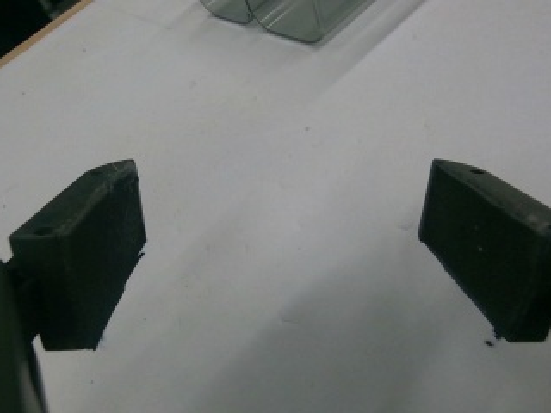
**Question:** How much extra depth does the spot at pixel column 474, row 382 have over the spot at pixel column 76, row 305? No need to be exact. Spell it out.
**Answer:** twenty-seven millimetres

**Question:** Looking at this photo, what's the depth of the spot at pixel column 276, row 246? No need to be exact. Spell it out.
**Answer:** one hundred thirty-eight millimetres

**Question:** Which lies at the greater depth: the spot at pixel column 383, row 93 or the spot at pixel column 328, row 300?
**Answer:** the spot at pixel column 383, row 93

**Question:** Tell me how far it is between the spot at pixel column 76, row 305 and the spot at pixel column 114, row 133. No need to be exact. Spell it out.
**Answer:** one hundred sixty-five millimetres

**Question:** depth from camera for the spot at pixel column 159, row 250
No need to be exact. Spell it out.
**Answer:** one hundred fifty-four millimetres

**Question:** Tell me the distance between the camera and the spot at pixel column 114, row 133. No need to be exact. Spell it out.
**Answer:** two hundred fourteen millimetres

